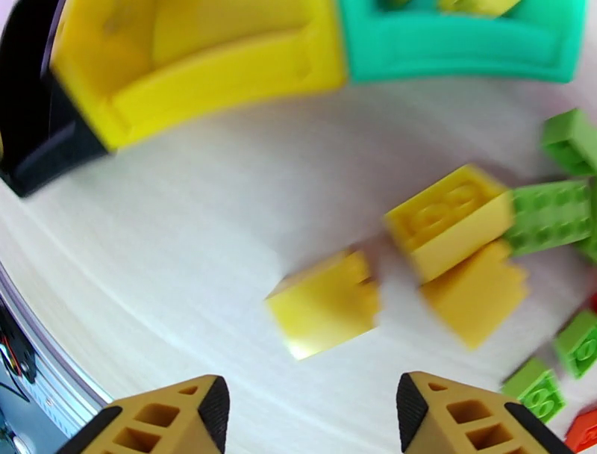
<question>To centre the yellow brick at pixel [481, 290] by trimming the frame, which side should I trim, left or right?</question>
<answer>left</answer>
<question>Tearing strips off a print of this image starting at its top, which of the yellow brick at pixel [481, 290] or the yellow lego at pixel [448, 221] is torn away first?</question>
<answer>the yellow lego</answer>
